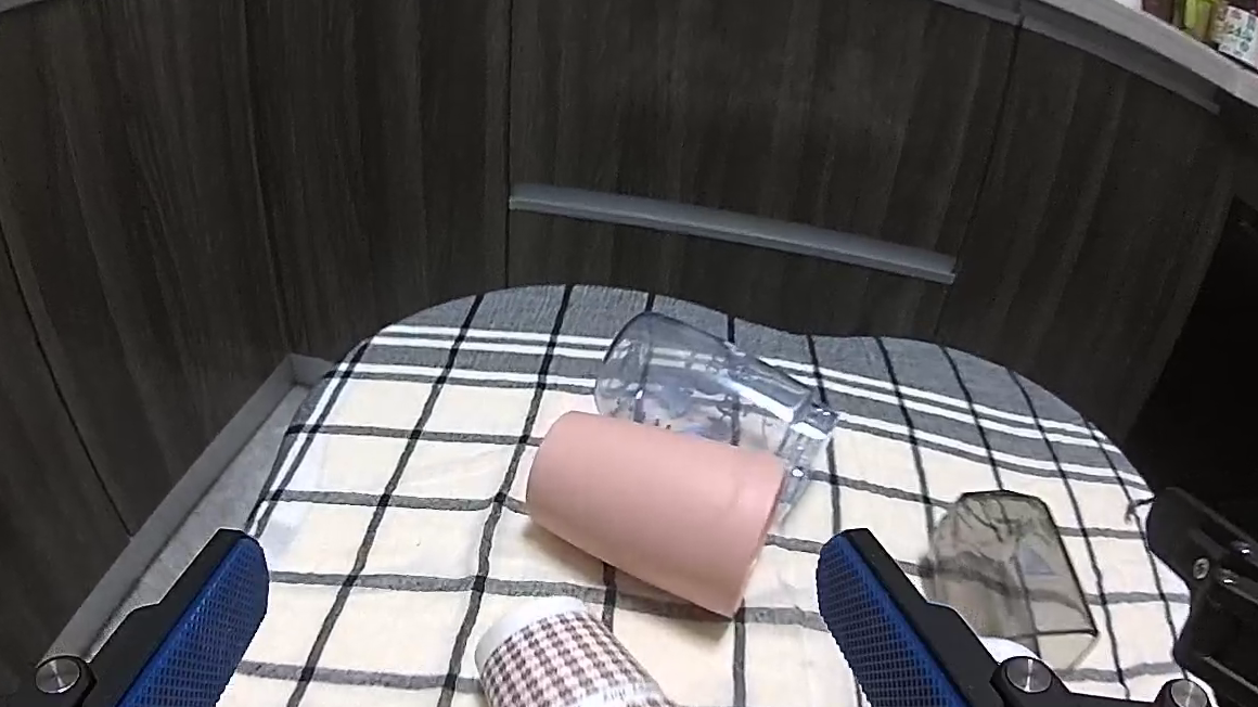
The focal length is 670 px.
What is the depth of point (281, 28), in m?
0.768
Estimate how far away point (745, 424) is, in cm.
30.0
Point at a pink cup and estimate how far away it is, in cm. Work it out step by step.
Location: (667, 508)
Edge pixels: (622, 570), (675, 433)
Size in pixels = √((675 − 622)² + (570 − 433)²) = 147 px
Real size ≈ 6.3 cm
Distance = focal length × real size ÷ size in pixels = 670 × 6.3 ÷ 147 = 28.7 cm
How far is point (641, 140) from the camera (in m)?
0.756
